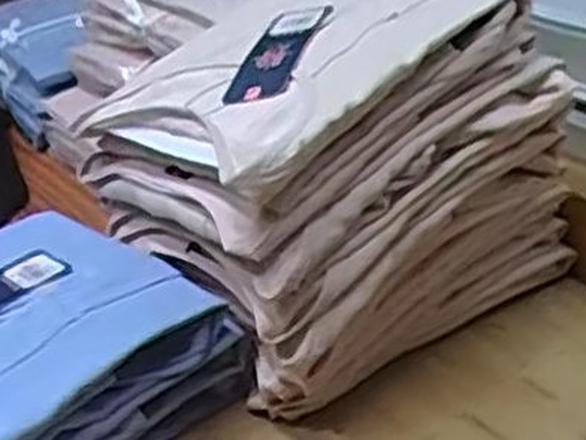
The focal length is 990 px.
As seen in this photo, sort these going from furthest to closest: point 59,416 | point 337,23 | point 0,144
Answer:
point 0,144 > point 337,23 > point 59,416

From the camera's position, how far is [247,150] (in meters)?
0.580

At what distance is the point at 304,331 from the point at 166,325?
3.32 inches

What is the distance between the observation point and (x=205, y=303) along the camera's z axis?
0.621 meters

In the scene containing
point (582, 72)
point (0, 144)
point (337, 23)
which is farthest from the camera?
point (0, 144)

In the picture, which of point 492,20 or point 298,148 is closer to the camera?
point 298,148

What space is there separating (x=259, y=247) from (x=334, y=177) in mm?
64

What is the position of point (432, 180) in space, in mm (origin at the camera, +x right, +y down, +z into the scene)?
(88, -25, 636)

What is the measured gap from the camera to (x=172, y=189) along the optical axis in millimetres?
641

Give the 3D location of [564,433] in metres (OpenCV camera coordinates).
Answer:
(0.166, 0.131, 0.620)

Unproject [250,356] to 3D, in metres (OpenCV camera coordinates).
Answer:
(-0.028, 0.091, 0.660)

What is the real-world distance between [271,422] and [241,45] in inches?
10.23

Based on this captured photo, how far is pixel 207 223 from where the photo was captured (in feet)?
2.007

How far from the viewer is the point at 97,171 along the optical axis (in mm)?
719

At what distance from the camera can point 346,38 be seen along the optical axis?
0.671m

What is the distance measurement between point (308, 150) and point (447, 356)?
7.76 inches

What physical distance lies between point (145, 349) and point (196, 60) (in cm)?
22.1

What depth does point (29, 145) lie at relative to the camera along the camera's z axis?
1.086 metres

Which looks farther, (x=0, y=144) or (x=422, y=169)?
(x=0, y=144)

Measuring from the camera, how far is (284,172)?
56.9 cm

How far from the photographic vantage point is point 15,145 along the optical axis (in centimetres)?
108.7

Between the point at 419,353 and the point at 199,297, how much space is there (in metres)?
0.168
